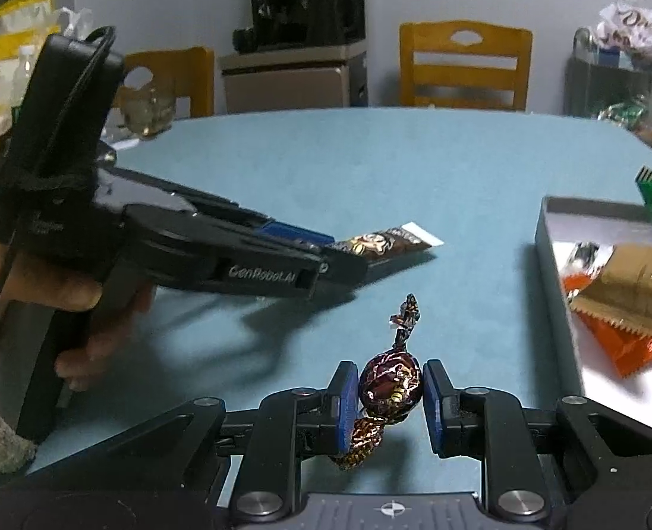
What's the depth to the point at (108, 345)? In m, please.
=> 0.191 m
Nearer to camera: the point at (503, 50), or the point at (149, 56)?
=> the point at (149, 56)
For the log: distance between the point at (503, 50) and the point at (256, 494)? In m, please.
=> 1.458 m
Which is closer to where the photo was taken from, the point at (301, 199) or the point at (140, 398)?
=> the point at (140, 398)
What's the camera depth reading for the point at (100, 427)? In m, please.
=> 0.203 m
